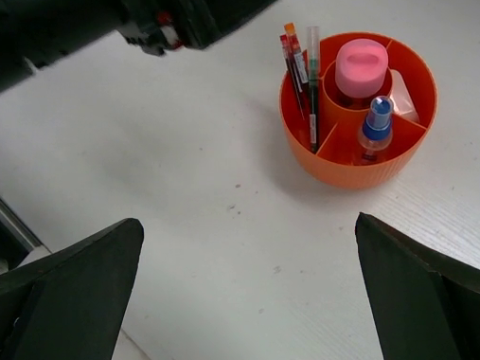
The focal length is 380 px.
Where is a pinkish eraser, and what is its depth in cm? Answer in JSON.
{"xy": [361, 63], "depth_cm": 29.8}
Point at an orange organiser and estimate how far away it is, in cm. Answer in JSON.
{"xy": [331, 166], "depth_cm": 34.5}
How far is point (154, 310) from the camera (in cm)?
41.4
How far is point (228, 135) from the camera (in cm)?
47.2
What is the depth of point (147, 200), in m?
0.46
